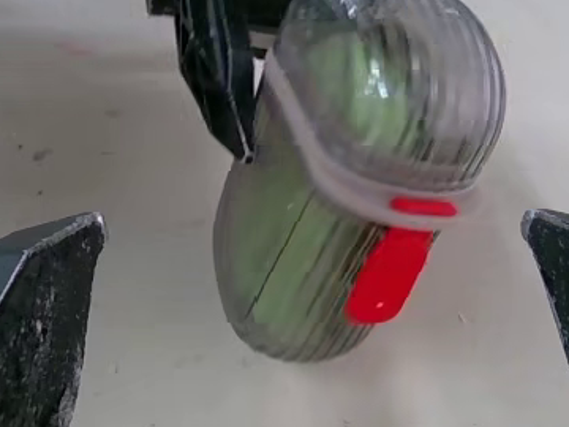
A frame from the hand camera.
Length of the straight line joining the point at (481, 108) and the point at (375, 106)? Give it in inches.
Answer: 1 in.
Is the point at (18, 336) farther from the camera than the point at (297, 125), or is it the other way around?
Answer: The point at (297, 125).
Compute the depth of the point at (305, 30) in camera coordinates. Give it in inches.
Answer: 6 in.
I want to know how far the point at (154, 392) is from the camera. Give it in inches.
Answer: 7 in.
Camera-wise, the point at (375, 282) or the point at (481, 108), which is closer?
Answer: The point at (481, 108).
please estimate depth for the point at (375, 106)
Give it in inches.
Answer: 5 in.
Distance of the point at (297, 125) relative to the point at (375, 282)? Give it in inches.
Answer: 2 in.
